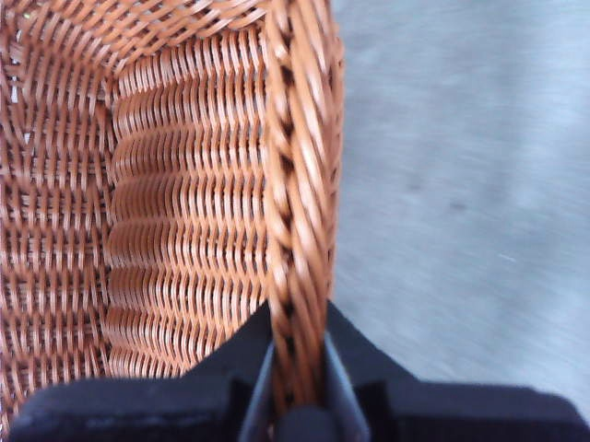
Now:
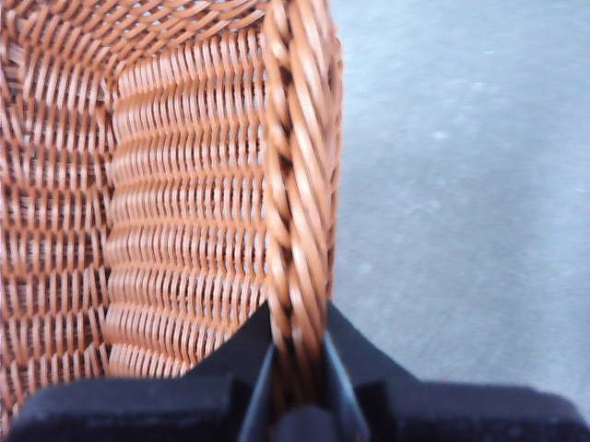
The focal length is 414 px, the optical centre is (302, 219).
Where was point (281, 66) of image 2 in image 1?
moved
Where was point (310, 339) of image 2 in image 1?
moved
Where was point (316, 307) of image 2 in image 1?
moved
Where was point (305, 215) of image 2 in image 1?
moved
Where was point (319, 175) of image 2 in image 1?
moved
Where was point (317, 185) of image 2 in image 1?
moved
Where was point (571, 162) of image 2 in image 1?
out of view
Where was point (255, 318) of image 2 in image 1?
on the gripper
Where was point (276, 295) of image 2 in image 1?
moved
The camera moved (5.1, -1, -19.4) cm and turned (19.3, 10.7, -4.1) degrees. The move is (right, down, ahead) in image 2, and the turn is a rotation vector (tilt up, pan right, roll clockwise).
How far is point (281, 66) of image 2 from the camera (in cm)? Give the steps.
In image 1: it moved, so can't triangulate
Depth ≈ 9.8 cm
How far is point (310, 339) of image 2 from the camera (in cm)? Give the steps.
In image 1: it moved, so can't triangulate
Depth ≈ 9.7 cm
